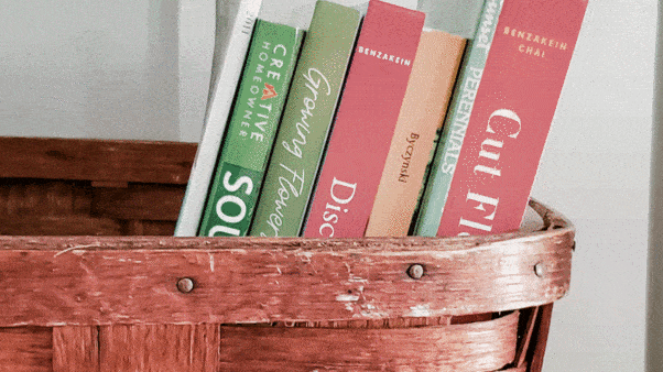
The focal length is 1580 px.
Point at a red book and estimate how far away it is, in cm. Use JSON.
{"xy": [512, 109], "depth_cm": 86.0}
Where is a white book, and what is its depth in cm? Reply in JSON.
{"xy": [221, 87], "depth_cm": 85.7}
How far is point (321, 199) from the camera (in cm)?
85.8
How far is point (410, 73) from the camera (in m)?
0.86
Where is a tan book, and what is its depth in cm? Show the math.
Position in the image: (416, 131)
Endpoints: (384, 236), (446, 32)
Apparent size = sqrt((446 - 384)^2 + (236 - 32)^2) = 213 px
Actual size ≈ 11.6 cm
Depth = focal length * actual size / apparent size = 1580 * 11.6 / 213 = 86.0 cm
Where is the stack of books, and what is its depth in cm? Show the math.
Position in the image: (381, 111)
Endpoints: (195, 162), (571, 57)
Apparent size = sqrt((571 - 195)^2 + (162 - 57)^2) = 390 px
Actual size ≈ 21.3 cm
Depth = focal length * actual size / apparent size = 1580 * 21.3 / 390 = 86.3 cm
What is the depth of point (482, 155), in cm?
86.4
